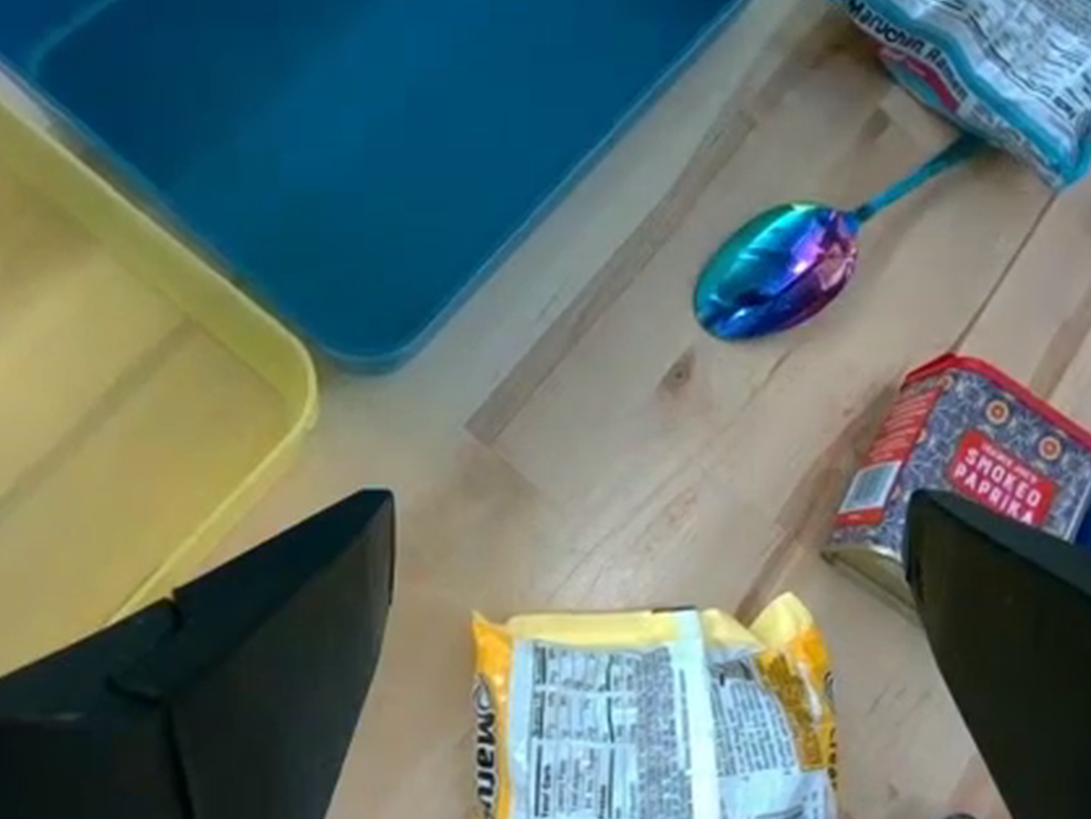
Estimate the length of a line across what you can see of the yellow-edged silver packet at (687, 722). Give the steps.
True size ≈ 11.3 cm
Endpoints: (475, 736), (834, 713)
Size in the image = √((834 - 475)² + (736 - 713)²) = 360 px
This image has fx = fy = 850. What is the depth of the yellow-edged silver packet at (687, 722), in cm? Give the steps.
Distance = focal length · true size / size in the image = 850 · 11.3 / 360 = 26.7 cm
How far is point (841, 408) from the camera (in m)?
0.325
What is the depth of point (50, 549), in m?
0.258
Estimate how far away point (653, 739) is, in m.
0.246
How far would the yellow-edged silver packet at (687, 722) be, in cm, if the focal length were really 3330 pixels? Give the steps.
Distance = focal length · true size / size in the image = 3330 · 11.3 / 360 = 104.5 cm
